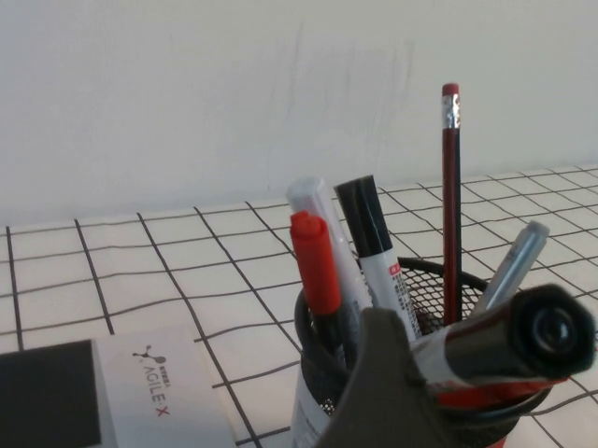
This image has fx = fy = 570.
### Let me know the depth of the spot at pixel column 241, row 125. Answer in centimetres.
That's 51.4 cm.

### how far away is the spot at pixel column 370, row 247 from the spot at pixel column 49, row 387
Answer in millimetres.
Close to 207 mm.

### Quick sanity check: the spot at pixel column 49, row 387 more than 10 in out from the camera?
yes

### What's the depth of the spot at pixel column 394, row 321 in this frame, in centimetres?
Looks like 10.3 cm.

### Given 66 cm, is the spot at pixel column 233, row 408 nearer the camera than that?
yes

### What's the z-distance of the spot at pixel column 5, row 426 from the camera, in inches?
About 11.4 in.

